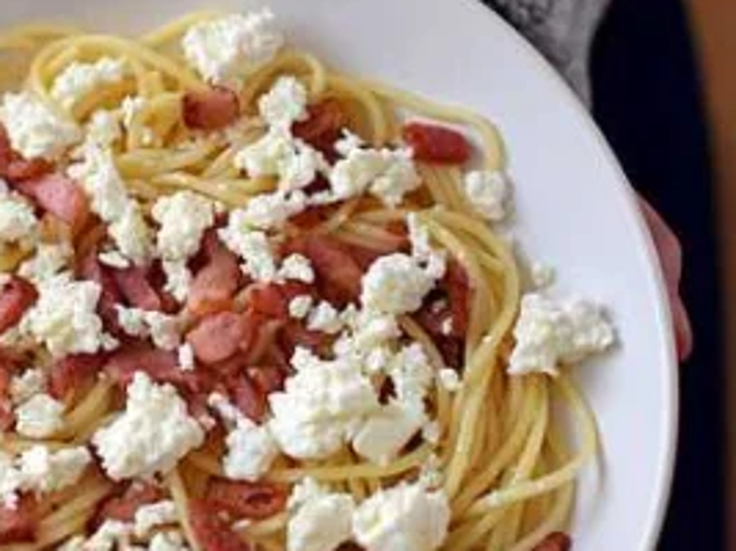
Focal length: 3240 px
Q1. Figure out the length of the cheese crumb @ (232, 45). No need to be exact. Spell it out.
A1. Twenty-five millimetres

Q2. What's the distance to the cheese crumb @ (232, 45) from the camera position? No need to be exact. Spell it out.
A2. Eight hundred eleven millimetres

